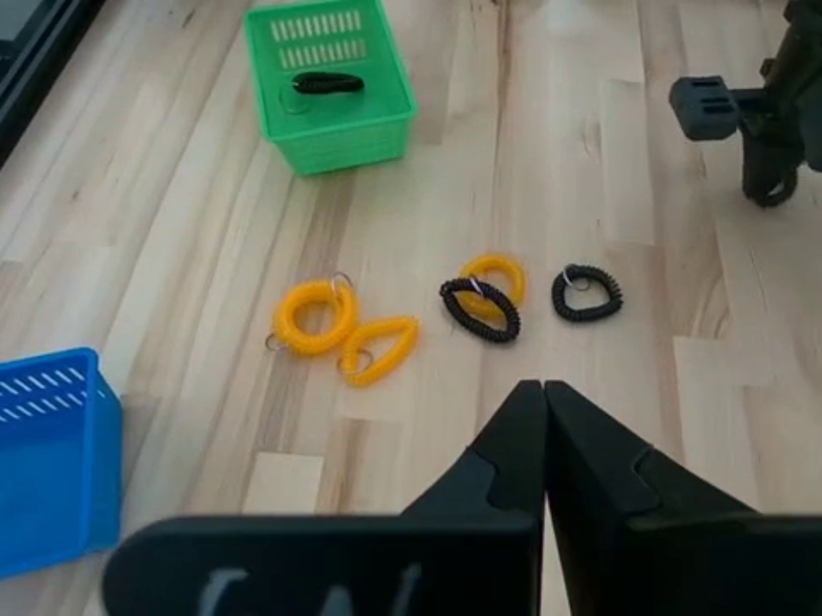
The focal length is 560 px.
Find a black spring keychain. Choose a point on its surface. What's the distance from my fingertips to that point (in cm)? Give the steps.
Where the fingertips would meet: at (545, 409), depth ≈ 11.0 cm
Black spring keychain: at (579, 272), depth ≈ 41.9 cm
Ahead = object depth − fingertip depth = 41.9 − 11.0 = 30.9 cm
Right of the fingertips ≈ 5.4 cm
Down from the fingertips ≈ -4.9 cm
Distance = √(ahead² + right² + down²) = √(30.9² + 5.4² + (-4.9)²) = 31.7 cm
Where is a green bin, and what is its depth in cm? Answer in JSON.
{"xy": [336, 130], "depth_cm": 40.8}
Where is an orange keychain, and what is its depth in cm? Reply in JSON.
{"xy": [480, 307], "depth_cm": 39.8}
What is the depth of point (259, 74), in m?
0.44
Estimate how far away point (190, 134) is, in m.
0.47
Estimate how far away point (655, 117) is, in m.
0.51
